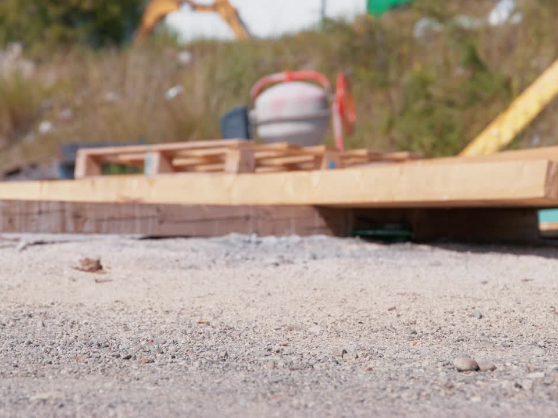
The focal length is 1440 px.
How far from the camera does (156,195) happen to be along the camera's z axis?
10.5 meters

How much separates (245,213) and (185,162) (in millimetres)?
2660

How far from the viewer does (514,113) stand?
1796 cm

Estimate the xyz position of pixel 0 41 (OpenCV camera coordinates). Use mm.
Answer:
(-7350, -4422, 38033)

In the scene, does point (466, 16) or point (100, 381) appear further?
point (466, 16)

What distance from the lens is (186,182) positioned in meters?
10.3

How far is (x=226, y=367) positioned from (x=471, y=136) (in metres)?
14.4

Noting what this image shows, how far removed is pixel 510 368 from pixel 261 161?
821 centimetres

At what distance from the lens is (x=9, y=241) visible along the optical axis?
8.83 metres

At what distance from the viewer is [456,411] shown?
121 inches

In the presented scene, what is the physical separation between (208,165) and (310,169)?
86 centimetres

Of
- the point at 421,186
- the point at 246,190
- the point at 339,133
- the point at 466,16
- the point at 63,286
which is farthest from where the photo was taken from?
the point at 466,16

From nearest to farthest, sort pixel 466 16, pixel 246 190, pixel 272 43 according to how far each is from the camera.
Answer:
pixel 246 190, pixel 466 16, pixel 272 43

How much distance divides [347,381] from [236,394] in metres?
0.36

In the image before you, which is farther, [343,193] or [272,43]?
[272,43]

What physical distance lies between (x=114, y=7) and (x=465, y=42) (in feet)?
61.6

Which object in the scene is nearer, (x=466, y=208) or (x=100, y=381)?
(x=100, y=381)

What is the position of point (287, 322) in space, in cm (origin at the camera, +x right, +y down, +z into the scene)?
(3, 41, 515)

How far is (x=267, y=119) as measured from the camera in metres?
13.9

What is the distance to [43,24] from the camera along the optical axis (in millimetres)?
36558

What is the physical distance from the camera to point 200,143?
10831 millimetres

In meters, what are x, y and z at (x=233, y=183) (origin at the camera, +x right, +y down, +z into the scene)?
(-0.32, -0.18, 10.01)

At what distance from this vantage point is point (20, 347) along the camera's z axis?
4265 millimetres
